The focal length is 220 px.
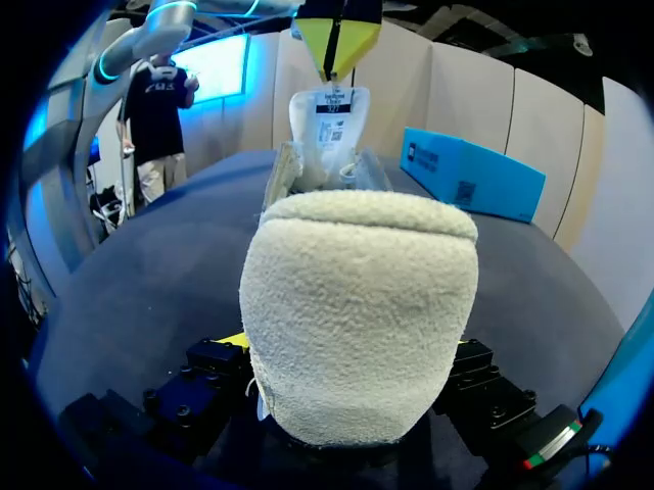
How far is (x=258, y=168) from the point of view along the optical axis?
536 millimetres

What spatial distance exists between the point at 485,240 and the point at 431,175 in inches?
8.65

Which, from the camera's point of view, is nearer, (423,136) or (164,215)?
(164,215)

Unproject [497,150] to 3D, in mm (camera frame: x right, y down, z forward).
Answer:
(1405, -909, 1405)

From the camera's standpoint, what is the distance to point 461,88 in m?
1.239

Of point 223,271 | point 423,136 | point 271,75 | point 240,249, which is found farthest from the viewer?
point 271,75

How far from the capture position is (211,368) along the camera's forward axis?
6.0 centimetres

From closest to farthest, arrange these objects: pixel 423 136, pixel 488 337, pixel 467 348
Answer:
pixel 467 348 → pixel 488 337 → pixel 423 136

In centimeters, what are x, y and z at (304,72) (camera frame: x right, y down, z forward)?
(-30.6, -147.1, 130.4)

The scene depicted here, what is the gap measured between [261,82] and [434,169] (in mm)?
1887

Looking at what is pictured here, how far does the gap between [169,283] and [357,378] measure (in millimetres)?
211

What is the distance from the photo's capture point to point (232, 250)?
220 millimetres

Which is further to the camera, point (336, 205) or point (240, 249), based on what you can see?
point (240, 249)

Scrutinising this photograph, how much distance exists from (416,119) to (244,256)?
186.2 centimetres

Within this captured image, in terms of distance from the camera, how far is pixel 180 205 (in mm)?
320

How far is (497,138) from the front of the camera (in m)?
1.343

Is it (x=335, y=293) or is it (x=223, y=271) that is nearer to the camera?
(x=335, y=293)

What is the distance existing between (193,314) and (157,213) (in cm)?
29.4

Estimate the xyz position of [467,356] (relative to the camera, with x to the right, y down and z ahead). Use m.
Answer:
(0.050, 0.042, 0.067)

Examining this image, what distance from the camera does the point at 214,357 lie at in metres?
0.061

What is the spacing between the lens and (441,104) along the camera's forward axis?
1.398 m

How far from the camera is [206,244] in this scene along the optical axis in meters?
0.226

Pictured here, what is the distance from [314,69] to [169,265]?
1825 millimetres
